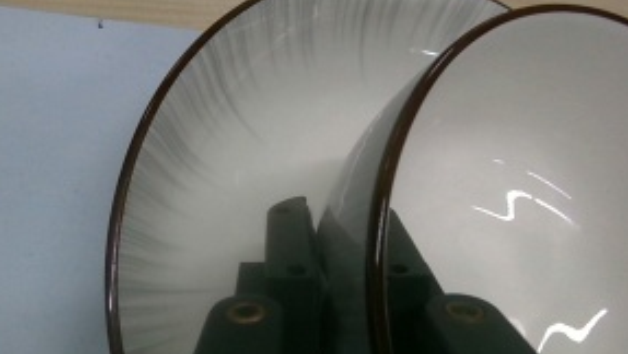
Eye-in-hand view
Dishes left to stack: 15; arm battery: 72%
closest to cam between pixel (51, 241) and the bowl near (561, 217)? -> pixel (51, 241)
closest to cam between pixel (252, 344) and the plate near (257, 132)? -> pixel (252, 344)
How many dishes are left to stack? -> There are 15 dishes left to stack.
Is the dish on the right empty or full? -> empty
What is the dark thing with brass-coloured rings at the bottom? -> the gripper's jaws
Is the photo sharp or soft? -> The photo is rather soft and low in detail.
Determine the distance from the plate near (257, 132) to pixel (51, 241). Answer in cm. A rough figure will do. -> 6 cm
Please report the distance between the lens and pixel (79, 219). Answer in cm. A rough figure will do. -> 12 cm
